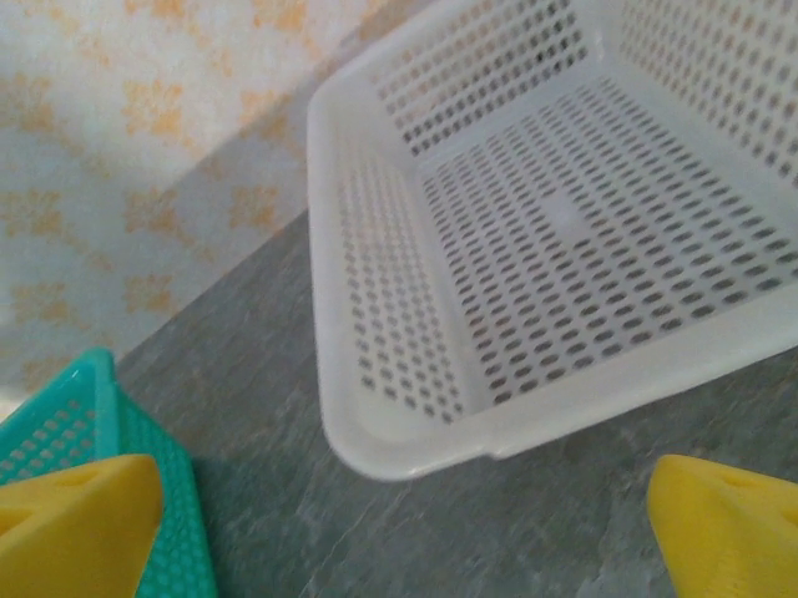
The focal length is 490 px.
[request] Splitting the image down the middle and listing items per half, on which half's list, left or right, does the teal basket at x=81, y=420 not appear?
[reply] right
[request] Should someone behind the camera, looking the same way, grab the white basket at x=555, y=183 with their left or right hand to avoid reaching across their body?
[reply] right
